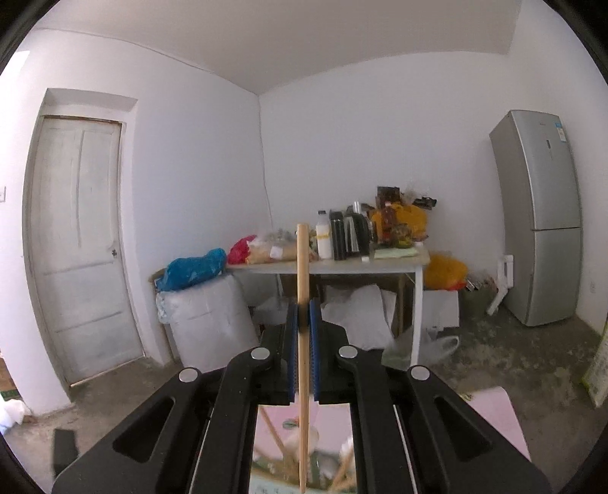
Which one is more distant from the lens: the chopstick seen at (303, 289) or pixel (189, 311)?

It's pixel (189, 311).

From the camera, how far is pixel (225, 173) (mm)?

That's 2161 mm.

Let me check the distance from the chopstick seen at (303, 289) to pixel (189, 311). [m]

~1.060 m

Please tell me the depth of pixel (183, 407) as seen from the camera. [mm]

That's 51 mm.

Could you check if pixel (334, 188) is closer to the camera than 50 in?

nope

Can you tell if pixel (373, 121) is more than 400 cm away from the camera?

nope

